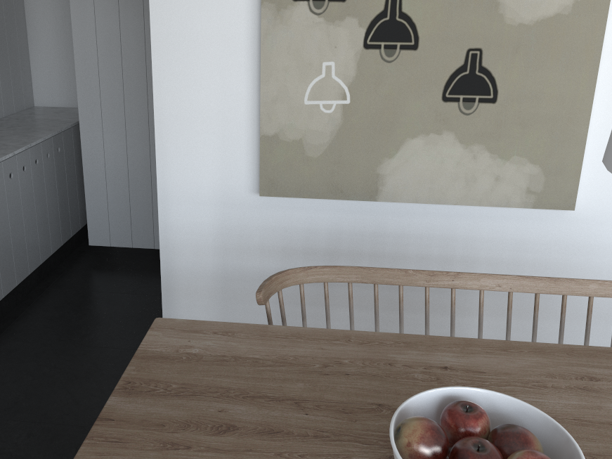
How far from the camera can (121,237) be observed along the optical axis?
4.15 meters

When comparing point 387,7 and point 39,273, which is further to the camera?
point 39,273

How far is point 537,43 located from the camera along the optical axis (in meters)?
2.36

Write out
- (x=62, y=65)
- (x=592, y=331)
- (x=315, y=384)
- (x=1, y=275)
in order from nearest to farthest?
(x=315, y=384), (x=592, y=331), (x=1, y=275), (x=62, y=65)

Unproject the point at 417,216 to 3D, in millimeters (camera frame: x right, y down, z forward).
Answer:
(479, -59, 2699)

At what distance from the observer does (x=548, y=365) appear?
1609 mm

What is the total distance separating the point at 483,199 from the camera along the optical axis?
8.52ft

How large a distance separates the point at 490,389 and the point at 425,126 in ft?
4.15

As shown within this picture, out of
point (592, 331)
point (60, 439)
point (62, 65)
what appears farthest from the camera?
point (62, 65)

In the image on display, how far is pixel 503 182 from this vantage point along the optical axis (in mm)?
2565

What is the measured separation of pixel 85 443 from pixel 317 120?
1598mm

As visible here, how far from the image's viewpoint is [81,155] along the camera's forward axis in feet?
14.2

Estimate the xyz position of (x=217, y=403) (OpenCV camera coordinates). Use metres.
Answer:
(-0.20, 0.39, 1.41)

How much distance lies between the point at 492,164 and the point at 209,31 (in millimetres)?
1273

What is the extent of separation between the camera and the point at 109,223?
4.12m

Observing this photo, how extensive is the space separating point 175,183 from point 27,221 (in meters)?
1.44

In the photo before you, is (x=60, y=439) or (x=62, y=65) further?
(x=62, y=65)

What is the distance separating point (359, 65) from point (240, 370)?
1.38m

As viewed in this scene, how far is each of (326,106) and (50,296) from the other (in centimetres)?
222

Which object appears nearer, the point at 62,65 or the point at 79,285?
the point at 79,285

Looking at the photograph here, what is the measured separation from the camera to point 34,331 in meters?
3.34

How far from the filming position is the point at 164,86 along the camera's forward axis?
256 cm

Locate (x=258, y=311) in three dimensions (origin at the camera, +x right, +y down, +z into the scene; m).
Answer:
(-0.22, 0.38, 2.91)
